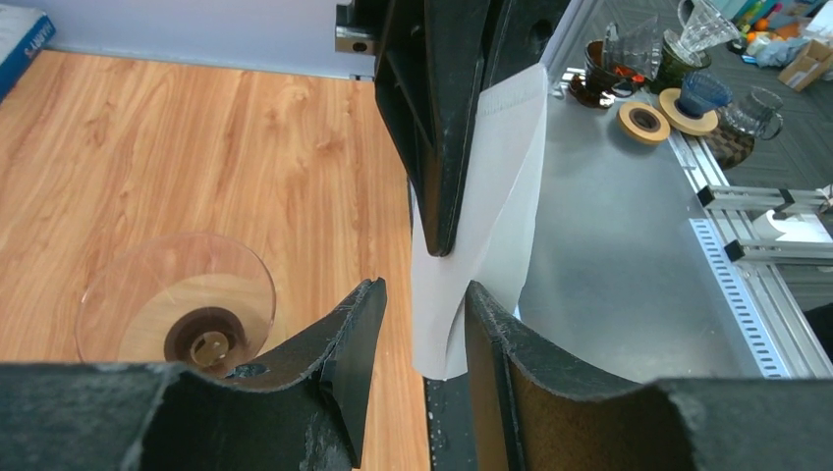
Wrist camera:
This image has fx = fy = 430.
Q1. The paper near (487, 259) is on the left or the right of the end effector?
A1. right

